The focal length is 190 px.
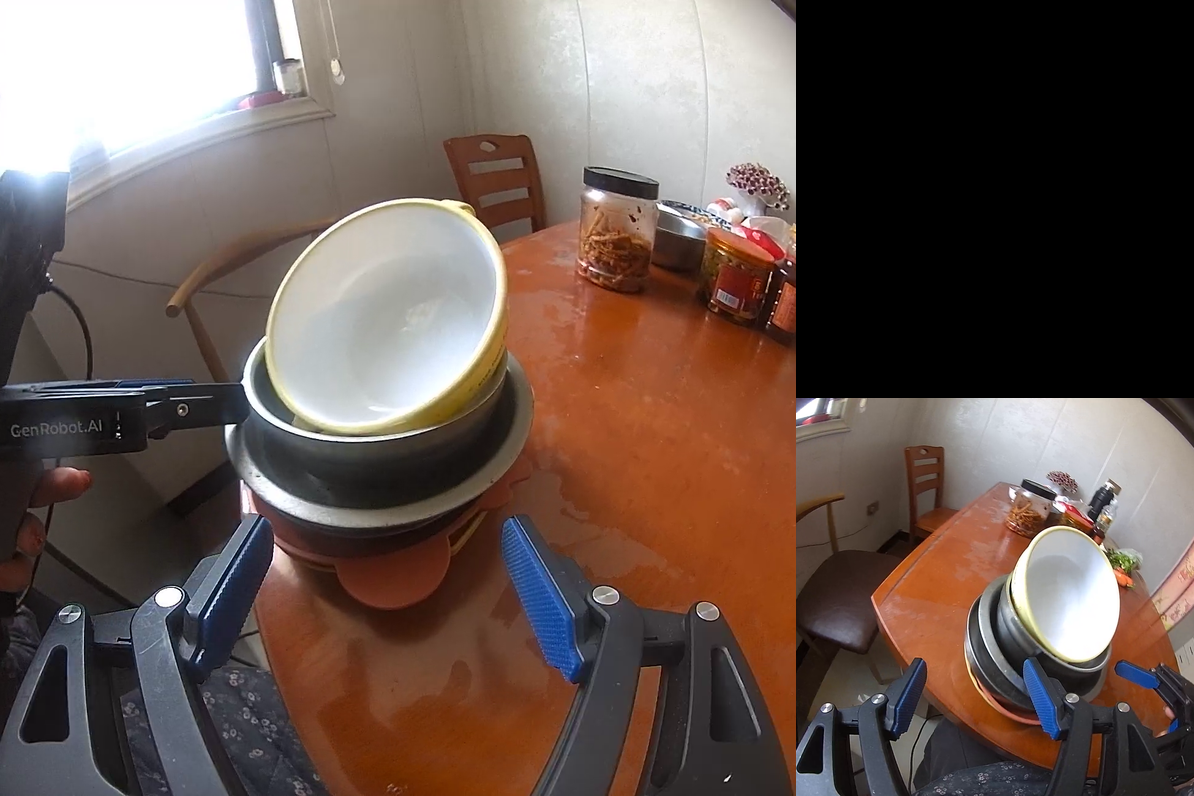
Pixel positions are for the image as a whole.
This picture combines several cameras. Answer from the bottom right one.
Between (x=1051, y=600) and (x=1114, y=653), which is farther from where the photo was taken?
(x=1114, y=653)

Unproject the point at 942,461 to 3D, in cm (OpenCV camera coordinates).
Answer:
(-32.2, -92.9, 99.1)

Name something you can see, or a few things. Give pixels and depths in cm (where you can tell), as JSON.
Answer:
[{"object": "wooden chair", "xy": [930, 490]}, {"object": "wooden table", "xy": [948, 569], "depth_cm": 27.6}, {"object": "yellow-rimmed white bowl", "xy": [1066, 597], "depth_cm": 16.8}, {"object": "brown-seated chair", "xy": [835, 594], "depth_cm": 48.2}]

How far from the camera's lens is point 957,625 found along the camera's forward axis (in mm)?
214

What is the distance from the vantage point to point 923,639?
185 millimetres

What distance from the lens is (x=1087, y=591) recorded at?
170 mm

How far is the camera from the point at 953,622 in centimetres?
21.4

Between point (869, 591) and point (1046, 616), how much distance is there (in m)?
0.616

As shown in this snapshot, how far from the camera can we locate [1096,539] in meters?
0.512

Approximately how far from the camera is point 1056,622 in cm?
15.4

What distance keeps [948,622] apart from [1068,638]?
133 millimetres

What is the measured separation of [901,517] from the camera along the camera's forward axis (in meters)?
1.265

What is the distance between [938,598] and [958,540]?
0.513 feet

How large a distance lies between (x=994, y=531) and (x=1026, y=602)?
345 millimetres

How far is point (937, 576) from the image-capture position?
0.259m

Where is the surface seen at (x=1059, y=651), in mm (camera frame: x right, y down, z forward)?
(47, 38, 126)

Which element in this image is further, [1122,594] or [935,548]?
[1122,594]

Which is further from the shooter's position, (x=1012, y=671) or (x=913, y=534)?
(x=913, y=534)
